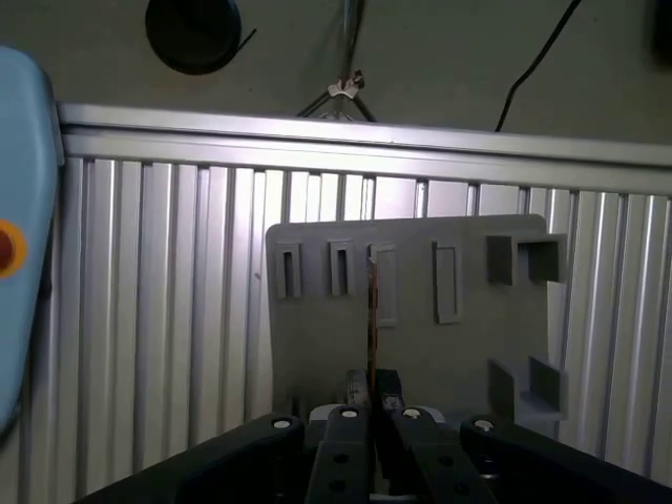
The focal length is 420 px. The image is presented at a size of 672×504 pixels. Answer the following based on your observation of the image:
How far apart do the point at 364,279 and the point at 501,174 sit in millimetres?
130

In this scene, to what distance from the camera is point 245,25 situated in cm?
107.9

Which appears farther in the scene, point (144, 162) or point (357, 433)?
point (144, 162)

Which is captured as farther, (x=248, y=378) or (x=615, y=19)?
(x=615, y=19)

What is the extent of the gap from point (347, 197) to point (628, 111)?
1.245 meters

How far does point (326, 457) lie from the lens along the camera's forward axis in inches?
3.61

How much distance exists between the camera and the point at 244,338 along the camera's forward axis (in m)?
0.302

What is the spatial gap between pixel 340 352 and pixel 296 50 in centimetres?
100.1

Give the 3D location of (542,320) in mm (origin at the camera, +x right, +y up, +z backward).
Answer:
(155, -49, -312)

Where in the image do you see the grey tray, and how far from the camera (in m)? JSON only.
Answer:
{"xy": [316, 348], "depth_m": 0.299}

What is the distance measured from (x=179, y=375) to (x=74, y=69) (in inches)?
43.99

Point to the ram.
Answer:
[373,309]

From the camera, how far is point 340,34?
1.092 m

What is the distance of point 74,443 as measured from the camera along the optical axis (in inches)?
11.70

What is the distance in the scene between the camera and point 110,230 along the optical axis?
292 mm

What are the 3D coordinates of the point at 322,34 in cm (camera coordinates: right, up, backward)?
(-3.7, 58.7, -108.9)

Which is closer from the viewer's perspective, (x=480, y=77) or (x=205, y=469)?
(x=205, y=469)

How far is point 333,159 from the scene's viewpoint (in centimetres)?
30.0

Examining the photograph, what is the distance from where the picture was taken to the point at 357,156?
0.990 feet
